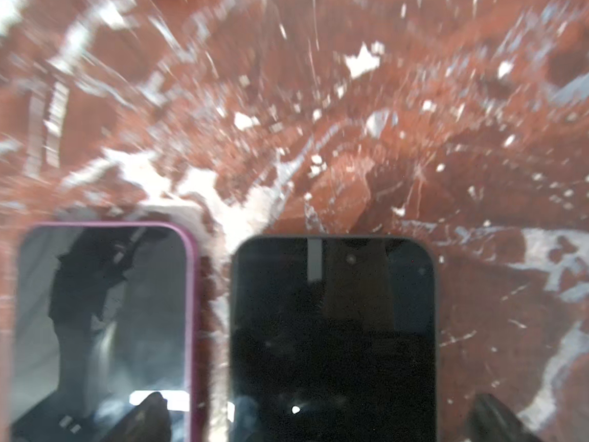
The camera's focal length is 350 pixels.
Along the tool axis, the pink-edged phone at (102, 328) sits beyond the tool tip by 3 centimetres.
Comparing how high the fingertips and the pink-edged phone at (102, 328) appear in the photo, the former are lower.
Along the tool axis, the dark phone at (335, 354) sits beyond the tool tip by 2 centimetres.
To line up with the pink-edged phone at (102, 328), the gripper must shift left.
